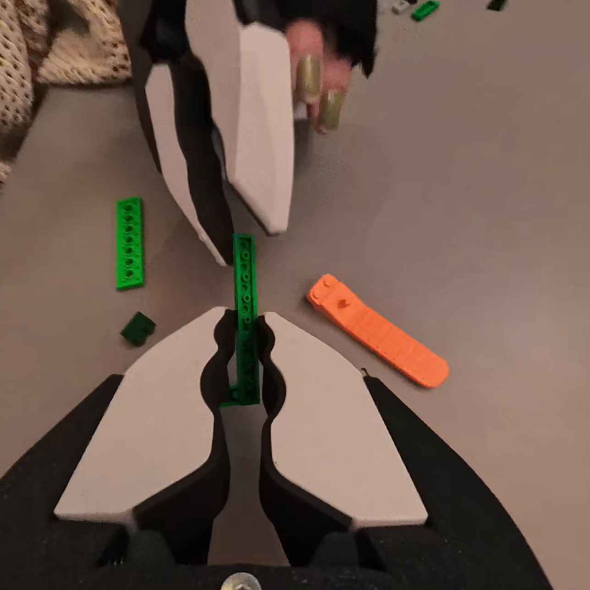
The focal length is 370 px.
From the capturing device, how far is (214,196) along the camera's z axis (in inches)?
6.07

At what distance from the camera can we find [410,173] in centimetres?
22.6

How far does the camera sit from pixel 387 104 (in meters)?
0.25

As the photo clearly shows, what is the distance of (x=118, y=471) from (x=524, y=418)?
16.4cm

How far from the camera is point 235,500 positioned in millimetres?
153

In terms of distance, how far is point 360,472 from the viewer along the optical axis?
6.9cm

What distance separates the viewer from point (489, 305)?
0.613ft

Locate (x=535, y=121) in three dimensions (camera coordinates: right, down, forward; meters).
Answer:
(0.126, -0.090, 0.233)

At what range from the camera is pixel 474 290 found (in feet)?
0.63

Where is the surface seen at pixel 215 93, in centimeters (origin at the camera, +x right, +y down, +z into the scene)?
(-2.7, -6.4, 12.7)

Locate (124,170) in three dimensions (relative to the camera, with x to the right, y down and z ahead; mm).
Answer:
(-119, -83, 252)

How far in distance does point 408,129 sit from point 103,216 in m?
0.20

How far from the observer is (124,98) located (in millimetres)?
285

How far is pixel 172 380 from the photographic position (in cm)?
8.7

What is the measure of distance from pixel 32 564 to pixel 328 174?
223 mm
